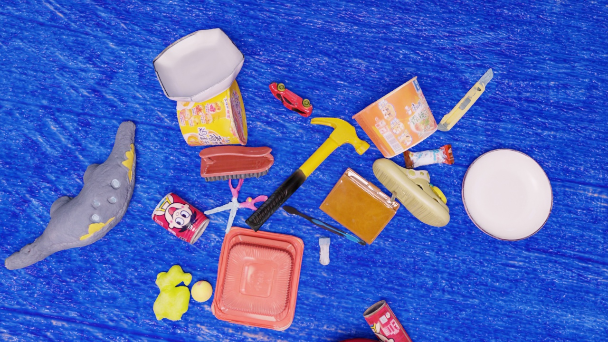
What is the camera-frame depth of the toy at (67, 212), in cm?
84.1
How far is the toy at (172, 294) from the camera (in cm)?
85.0
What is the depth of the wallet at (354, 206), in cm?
88.2
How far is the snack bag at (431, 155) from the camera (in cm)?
92.5
